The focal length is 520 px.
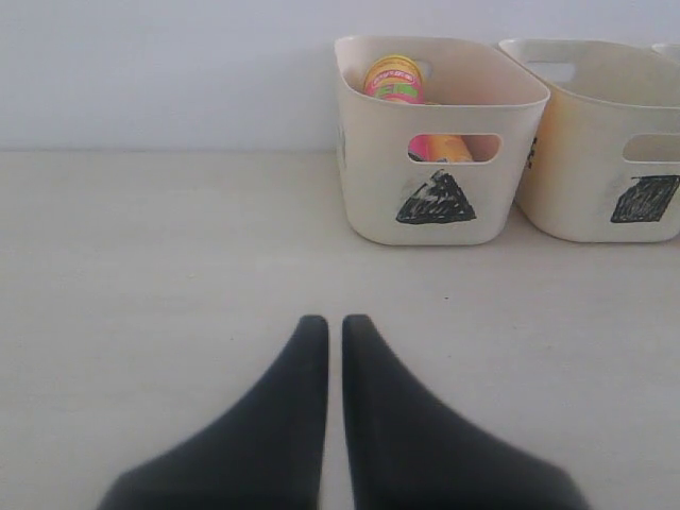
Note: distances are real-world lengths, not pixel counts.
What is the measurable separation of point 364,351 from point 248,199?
492 millimetres

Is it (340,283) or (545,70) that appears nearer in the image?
(340,283)

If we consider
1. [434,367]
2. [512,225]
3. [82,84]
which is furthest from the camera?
[82,84]

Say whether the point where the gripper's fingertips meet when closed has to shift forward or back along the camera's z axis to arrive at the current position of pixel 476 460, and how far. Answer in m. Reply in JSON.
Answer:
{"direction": "back", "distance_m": 0.062}

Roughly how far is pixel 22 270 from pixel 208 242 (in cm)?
15.5

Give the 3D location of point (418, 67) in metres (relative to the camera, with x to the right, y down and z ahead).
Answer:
(0.096, -0.195, 0.625)

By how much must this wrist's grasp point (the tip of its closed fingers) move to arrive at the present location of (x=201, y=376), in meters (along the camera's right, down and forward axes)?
(-0.095, 0.067, 0.238)

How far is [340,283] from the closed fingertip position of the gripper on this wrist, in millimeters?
330

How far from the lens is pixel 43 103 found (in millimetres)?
636

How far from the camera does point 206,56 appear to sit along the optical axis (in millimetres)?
615

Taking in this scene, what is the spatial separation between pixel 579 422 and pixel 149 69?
564mm

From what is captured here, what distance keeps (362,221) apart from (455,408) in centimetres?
20.3

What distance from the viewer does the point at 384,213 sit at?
18.46 inches

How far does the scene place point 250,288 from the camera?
0.440 meters

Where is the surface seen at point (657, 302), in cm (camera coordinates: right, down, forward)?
(26.8, 6.0, 44.4)

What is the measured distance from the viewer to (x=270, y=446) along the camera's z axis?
64 mm

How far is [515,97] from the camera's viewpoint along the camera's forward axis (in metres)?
0.512

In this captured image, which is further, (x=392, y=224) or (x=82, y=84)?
(x=82, y=84)

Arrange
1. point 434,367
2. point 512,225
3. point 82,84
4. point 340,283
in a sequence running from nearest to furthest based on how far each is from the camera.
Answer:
point 434,367 < point 340,283 < point 512,225 < point 82,84

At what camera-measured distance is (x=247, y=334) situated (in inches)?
15.48

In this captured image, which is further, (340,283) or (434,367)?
(340,283)

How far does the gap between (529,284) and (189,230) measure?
12.68 inches

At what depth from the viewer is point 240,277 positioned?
452 mm

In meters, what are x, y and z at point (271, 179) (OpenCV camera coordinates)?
(-0.078, -0.062, 0.617)

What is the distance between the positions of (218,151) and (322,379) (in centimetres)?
62.7

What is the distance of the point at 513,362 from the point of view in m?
0.379

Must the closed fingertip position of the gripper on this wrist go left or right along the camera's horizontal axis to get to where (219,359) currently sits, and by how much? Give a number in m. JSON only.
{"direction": "left", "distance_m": 0.085}
